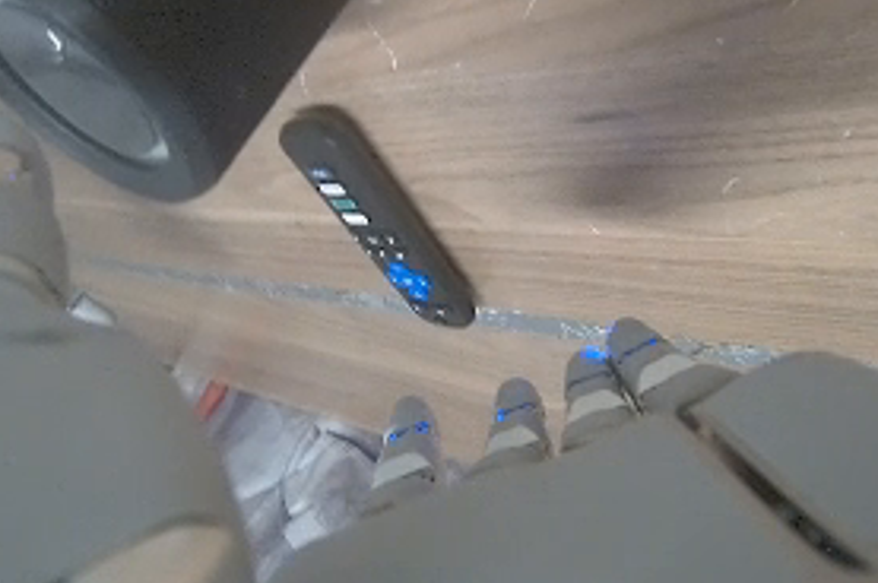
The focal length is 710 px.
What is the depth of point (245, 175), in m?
0.406
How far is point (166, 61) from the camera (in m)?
0.161
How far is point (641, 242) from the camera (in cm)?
28.5
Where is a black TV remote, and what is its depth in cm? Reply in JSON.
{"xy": [328, 147], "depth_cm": 30.5}
